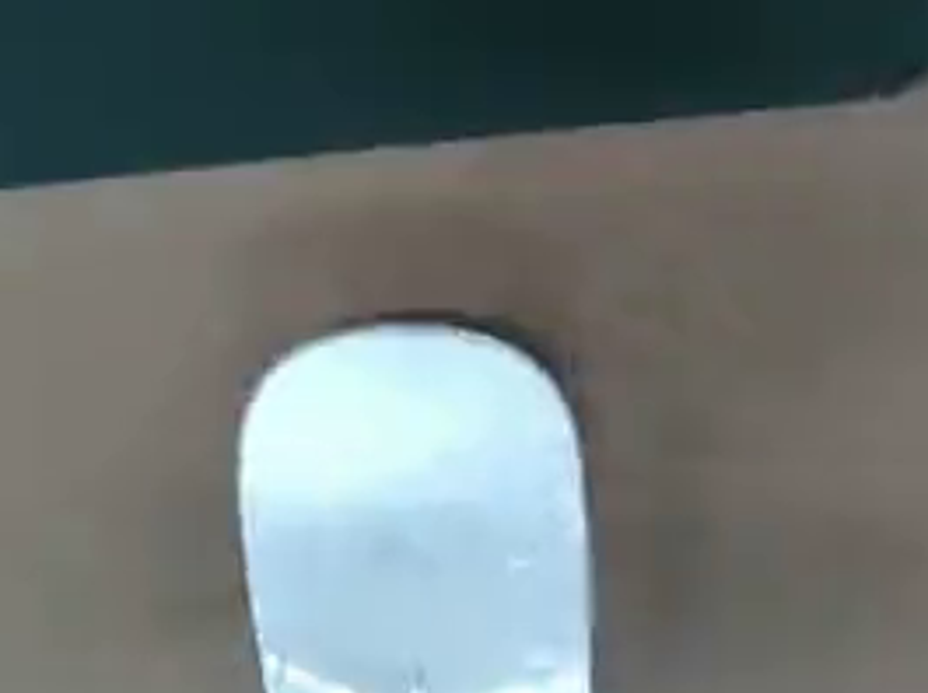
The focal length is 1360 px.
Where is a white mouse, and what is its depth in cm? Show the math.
Location: (421, 586)
Endpoints: (246, 594), (588, 578)
Size in pixels = sqrt((588 - 246)^2 + (594 - 578)^2) = 342 px
Actual size ≈ 5.7 cm
Depth = focal length * actual size / size in pixels = 1360 * 5.7 / 342 = 22.7 cm
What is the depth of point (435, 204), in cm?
21.2
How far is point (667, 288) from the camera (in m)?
0.216
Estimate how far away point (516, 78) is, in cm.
20.1
